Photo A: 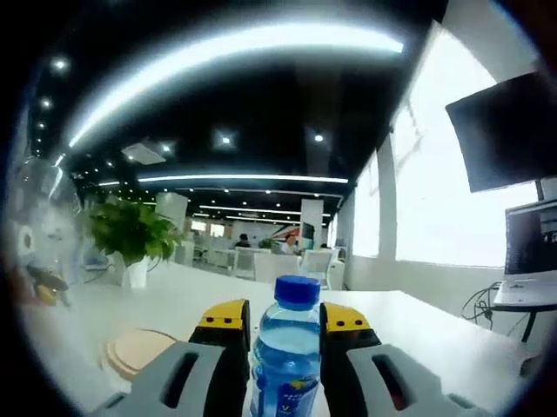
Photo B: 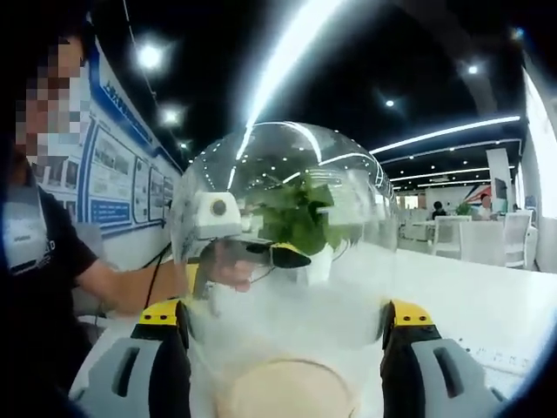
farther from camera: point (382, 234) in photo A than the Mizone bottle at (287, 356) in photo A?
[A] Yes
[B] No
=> A
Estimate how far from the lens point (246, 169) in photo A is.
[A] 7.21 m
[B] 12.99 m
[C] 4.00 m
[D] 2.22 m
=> C
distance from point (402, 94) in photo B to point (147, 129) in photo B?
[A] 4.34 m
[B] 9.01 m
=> A
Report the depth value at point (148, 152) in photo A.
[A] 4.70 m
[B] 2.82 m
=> B
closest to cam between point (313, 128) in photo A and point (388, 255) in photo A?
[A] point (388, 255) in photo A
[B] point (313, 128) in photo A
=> A
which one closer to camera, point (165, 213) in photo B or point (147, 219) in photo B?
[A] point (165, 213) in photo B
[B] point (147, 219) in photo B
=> B
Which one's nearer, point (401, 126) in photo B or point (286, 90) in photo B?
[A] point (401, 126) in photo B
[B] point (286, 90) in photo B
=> B
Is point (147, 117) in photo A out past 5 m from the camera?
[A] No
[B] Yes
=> A
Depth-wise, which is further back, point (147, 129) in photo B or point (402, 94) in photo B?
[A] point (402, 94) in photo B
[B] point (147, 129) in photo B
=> B
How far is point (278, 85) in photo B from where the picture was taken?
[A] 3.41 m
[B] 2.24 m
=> B
